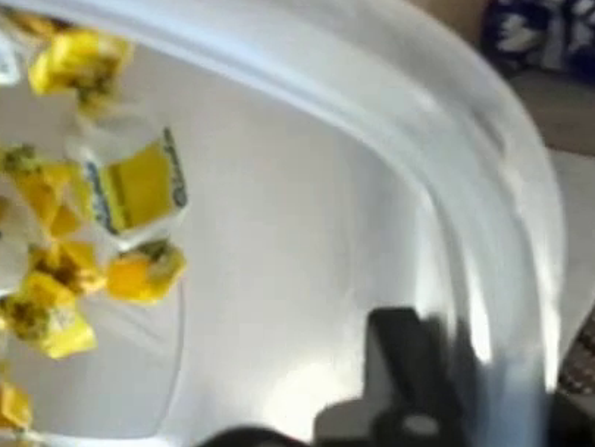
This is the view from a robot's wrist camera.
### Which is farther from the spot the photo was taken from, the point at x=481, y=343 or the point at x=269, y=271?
the point at x=269, y=271

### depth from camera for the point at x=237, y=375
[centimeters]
about 21.9 centimetres

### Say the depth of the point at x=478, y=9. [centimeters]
about 225.9 centimetres

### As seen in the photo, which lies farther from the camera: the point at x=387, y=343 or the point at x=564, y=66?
the point at x=564, y=66

